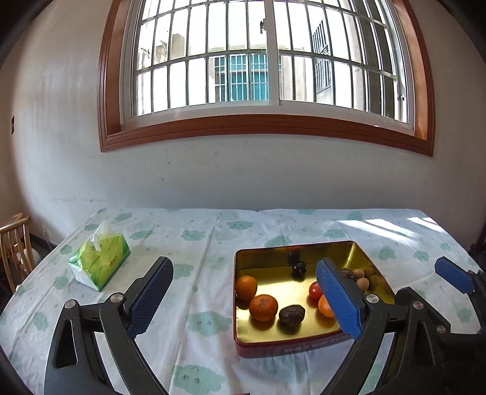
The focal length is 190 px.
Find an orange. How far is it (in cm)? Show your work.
Location: (245, 287)
Edge pixels: (234, 287), (257, 287)
Size in the image = 257 - 234 = 23 px
True size ≈ 3.4 cm
Distance = focal length · true size / size in the image = 190 · 3.4 / 23 = 28.1 cm
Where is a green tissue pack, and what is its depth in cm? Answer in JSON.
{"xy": [98, 258], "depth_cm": 27.6}
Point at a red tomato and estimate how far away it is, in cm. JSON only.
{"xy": [313, 294], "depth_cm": 25.9}
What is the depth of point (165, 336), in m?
0.20
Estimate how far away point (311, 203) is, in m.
0.67
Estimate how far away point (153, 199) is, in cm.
73.0
